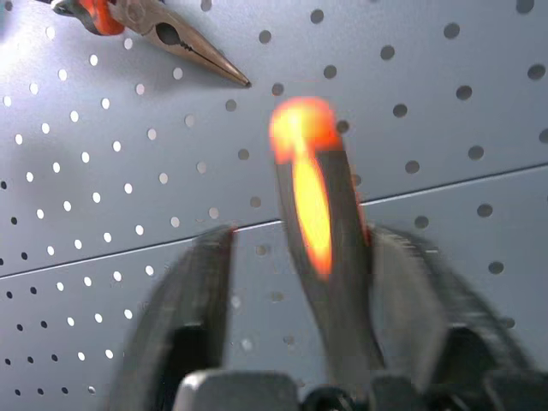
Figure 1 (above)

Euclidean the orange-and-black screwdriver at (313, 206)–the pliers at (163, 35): 13 centimeters
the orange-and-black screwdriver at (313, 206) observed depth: 10 centimeters
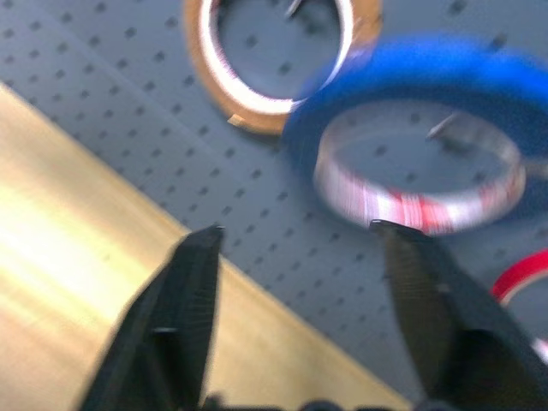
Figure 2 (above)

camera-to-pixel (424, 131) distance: 18 centimeters
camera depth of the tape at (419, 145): 19 centimeters
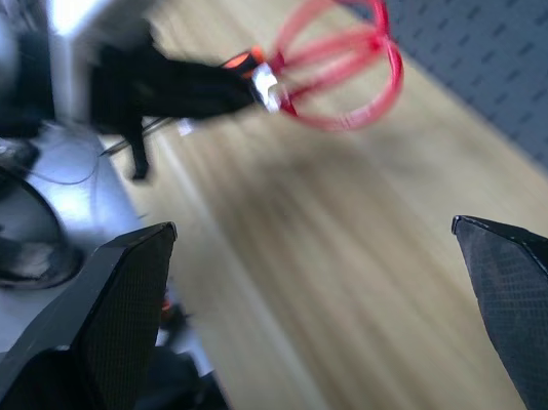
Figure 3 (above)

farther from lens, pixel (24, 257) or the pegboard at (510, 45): pixel (24, 257)
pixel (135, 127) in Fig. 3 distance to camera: 24 centimeters
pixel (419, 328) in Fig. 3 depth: 27 centimeters
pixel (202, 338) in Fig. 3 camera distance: 29 centimeters
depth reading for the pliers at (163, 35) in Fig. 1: 17 centimeters
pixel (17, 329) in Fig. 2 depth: 21 centimeters
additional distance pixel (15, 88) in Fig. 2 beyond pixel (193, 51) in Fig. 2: 9 centimeters
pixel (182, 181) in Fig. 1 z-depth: 19 centimeters
